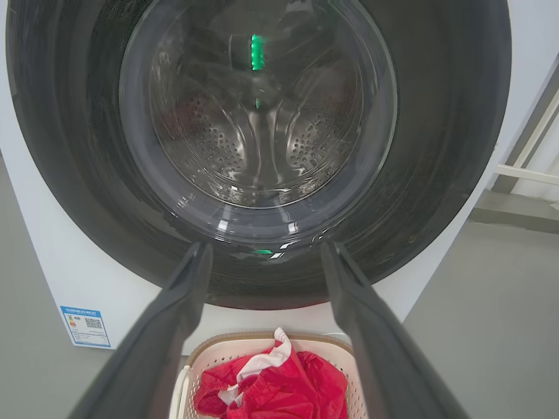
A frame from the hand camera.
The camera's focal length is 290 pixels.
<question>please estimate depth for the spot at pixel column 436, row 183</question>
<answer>32 centimeters from the camera.</answer>
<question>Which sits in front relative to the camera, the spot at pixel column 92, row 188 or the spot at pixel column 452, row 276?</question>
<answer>Going with the spot at pixel column 92, row 188.</answer>
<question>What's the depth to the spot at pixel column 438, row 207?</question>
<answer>Maybe 33 centimeters.</answer>
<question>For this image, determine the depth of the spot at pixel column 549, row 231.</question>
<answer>Its depth is about 128 centimeters.</answer>
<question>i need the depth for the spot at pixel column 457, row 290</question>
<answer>86 centimeters or so.</answer>
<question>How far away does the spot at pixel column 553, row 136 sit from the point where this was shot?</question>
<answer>Somewhere near 129 centimeters.</answer>
